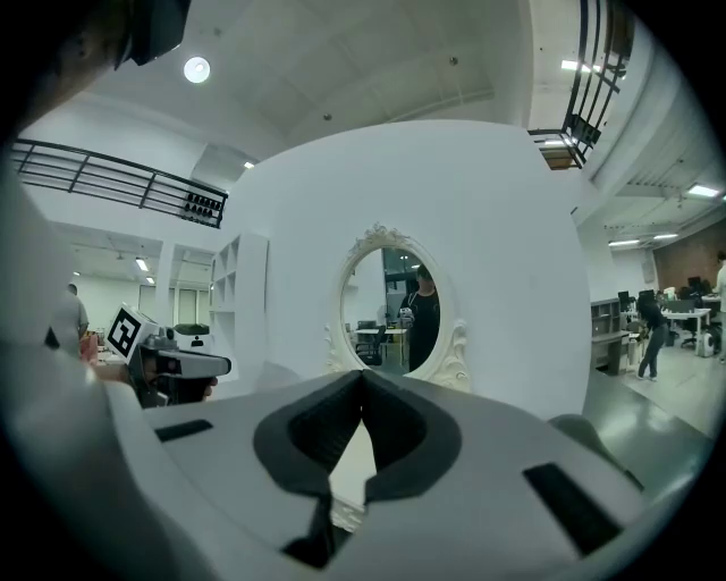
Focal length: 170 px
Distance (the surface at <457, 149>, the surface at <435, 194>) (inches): 11.3
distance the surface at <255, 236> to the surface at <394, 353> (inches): 54.8
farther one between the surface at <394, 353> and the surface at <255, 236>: surface at <255, 236>
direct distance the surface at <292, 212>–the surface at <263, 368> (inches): 47.9
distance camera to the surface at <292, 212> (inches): 47.5
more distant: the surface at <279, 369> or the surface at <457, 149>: surface at <279, 369>
